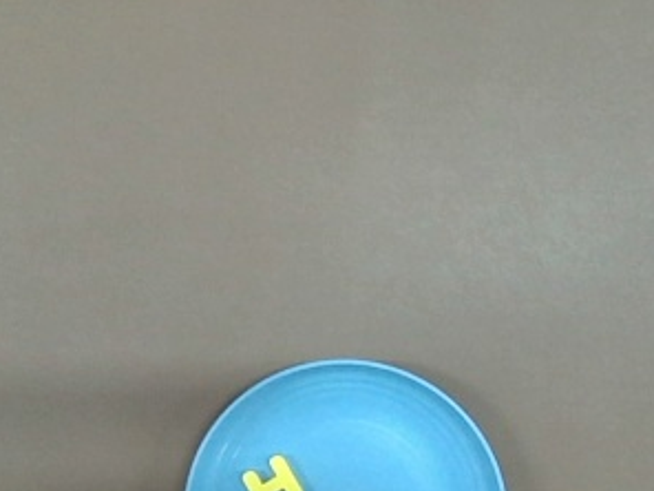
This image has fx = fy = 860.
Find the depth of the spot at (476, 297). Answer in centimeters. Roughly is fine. Roughly 53 centimeters.
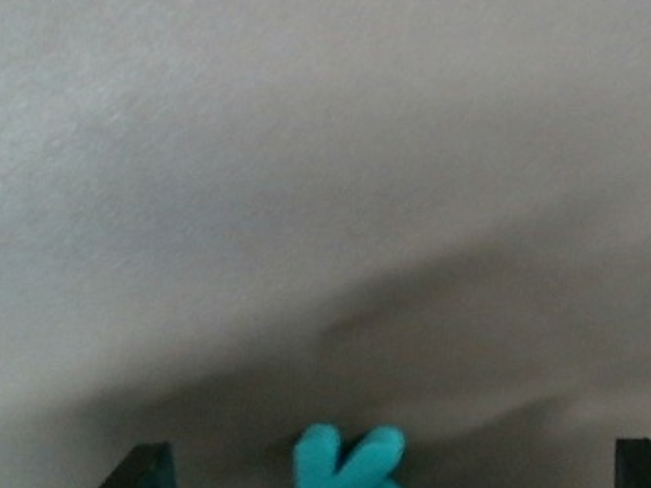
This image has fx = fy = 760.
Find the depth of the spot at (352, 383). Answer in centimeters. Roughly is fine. Roughly 19 centimeters.
